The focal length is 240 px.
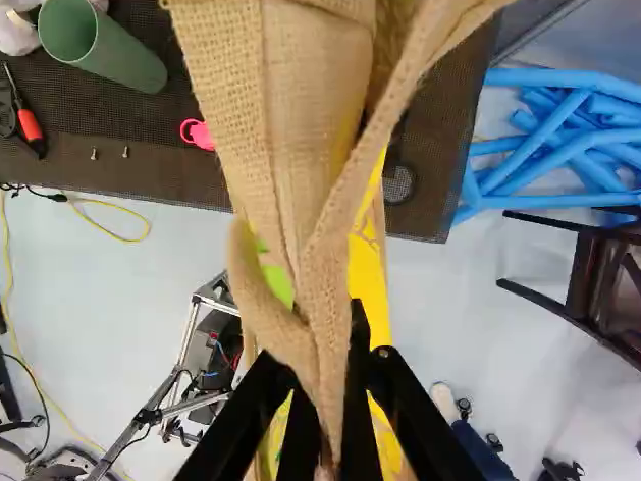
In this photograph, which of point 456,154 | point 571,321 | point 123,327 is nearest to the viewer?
point 456,154

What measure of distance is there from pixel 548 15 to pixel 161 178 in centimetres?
108.6

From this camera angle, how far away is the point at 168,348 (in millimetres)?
1351

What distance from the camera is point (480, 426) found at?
1407mm

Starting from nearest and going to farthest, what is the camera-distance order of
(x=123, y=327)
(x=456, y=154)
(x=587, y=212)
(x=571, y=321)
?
(x=456, y=154) → (x=571, y=321) → (x=587, y=212) → (x=123, y=327)

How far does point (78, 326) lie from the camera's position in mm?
1333

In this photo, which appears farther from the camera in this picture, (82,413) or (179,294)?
(82,413)

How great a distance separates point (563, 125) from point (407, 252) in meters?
0.824

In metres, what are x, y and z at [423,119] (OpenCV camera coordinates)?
(0.200, -0.234, 0.472)

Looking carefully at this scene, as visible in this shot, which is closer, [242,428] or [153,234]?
[242,428]

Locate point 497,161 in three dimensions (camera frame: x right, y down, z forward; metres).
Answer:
(0.797, -0.355, 1.069)

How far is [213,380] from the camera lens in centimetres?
77.4

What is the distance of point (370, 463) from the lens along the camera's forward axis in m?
0.077

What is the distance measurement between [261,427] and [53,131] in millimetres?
723

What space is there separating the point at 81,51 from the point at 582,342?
2.245 m

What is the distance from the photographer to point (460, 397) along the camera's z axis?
4.475ft

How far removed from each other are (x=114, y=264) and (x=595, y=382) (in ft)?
9.265

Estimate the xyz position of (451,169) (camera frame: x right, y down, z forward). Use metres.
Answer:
(0.269, -0.145, 0.492)

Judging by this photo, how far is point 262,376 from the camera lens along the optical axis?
0.363 ft

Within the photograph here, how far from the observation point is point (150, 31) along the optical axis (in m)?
0.455

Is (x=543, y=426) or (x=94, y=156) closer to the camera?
(x=94, y=156)

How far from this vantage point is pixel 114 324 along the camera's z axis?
4.348 feet

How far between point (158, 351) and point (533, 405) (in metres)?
2.239
